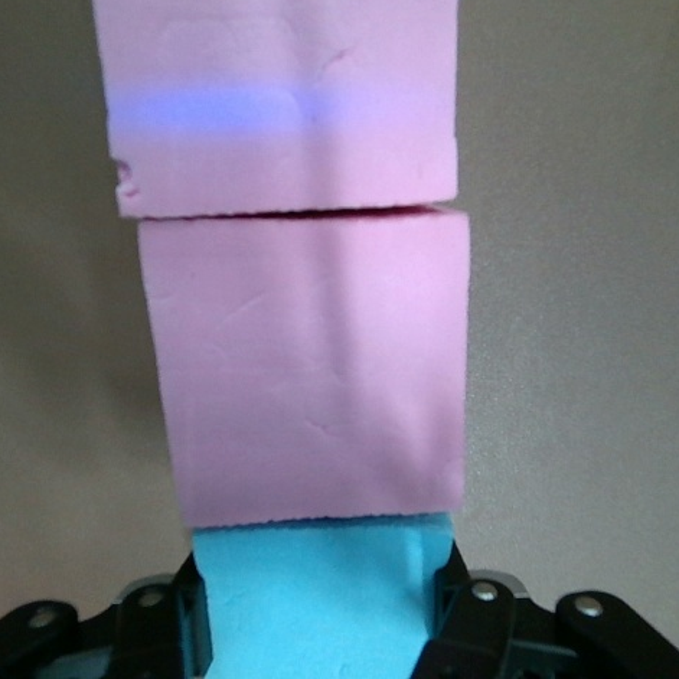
Q: Does the pink block at (x=310, y=333) surpass 2.7 cm in width?
A: Yes.
Q: What's the camera's distance to the light blue block at (x=313, y=598)? Round it.
A: 12 cm.
